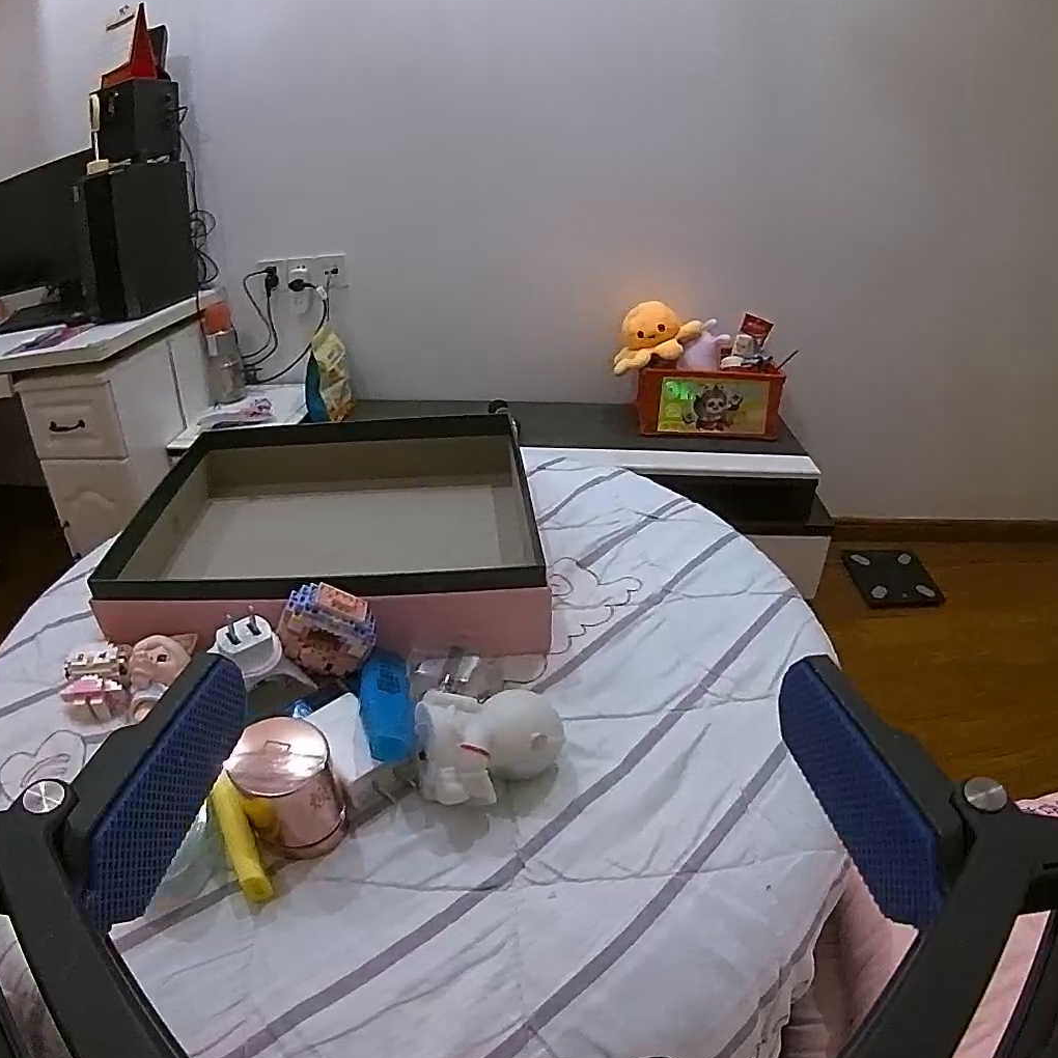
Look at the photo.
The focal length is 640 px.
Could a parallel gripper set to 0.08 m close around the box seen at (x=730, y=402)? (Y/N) N
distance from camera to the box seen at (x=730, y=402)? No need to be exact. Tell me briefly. About 1.36 m from the camera.
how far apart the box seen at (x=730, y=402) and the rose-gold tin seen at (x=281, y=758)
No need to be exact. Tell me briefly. Around 1.30 m.
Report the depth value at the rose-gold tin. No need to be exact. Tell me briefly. 0.23 m.
